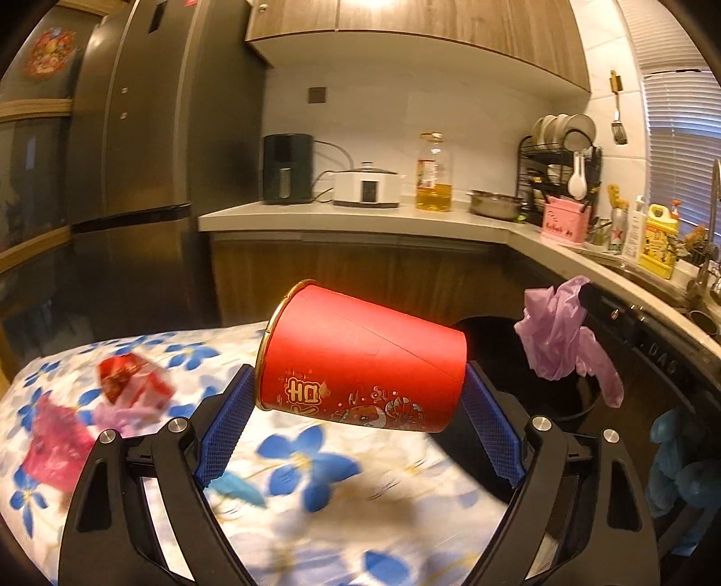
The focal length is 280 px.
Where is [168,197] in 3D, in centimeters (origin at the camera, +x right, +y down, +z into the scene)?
(-55.1, -28.2, 63.5)

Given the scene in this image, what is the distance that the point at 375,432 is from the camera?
28.3 centimetres

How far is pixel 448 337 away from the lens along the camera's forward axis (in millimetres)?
119

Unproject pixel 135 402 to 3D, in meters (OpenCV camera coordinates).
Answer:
(-0.257, 0.124, 0.225)

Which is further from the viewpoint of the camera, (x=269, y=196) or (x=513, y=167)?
(x=513, y=167)

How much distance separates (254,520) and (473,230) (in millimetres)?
836

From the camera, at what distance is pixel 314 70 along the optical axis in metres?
1.036

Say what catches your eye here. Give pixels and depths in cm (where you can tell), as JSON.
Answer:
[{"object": "black dish rack", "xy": [561, 167], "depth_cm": 81.7}, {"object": "pale stone countertop", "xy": [361, 221], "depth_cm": 78.0}, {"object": "crumpled lilac plastic bag", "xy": [563, 338], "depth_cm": 15.7}, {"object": "floral blue-and-white tablecloth", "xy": [311, 455], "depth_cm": 24.3}, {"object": "red-and-white crumpled wrapper", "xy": [131, 383], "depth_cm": 22.3}, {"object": "crumpled pink plastic bag", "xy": [54, 451]}]

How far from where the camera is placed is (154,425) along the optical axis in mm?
230

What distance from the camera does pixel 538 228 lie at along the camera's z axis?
951mm

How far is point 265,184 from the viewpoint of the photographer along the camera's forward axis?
1025 mm

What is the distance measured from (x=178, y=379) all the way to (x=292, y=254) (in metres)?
0.575

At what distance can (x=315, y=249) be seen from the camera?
2.719ft

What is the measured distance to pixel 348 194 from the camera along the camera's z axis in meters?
0.993

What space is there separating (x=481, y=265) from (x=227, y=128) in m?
1.045

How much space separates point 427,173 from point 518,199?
0.426 meters

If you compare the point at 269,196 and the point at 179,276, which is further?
the point at 269,196

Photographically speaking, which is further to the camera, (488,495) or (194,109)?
(194,109)
